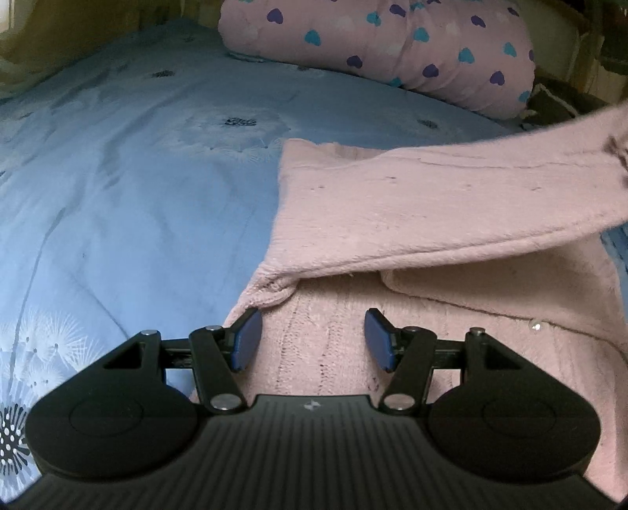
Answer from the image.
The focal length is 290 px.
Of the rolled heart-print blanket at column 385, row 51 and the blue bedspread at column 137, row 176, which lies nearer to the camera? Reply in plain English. That's the blue bedspread.
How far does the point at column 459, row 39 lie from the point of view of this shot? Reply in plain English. 20.1 inches.
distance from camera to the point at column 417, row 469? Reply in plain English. That's 1.6 inches.
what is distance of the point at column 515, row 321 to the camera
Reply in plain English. 7.2 inches from the camera.
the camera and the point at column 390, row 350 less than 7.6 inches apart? yes
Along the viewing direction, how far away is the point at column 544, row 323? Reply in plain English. The point at column 544, row 323 sits about 7.2 inches away.
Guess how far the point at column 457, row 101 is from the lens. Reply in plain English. Roughly 25.6 inches.
